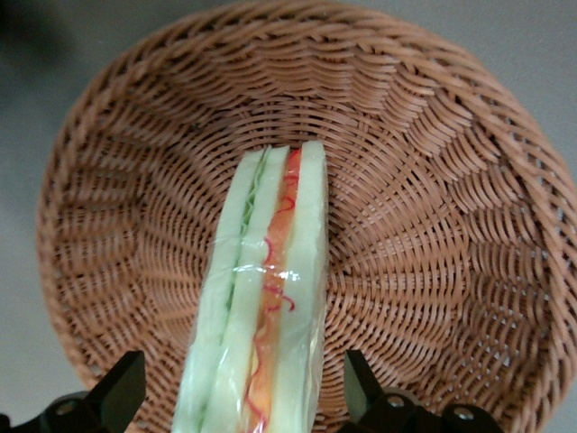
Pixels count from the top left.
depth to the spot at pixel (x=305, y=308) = 14.1 cm
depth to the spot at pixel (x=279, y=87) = 18.5 cm
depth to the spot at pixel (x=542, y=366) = 16.6 cm
